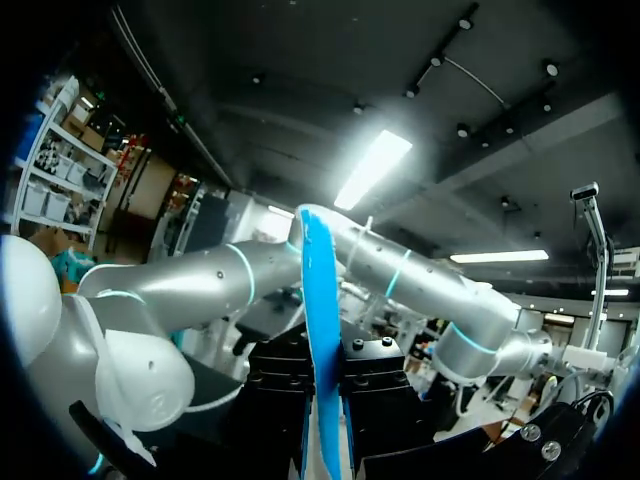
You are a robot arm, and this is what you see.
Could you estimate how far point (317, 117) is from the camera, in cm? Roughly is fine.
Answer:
265 centimeters
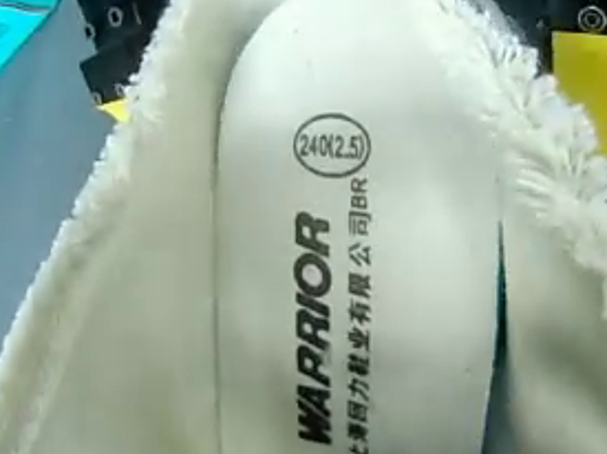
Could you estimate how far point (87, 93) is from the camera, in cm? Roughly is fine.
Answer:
19 centimeters
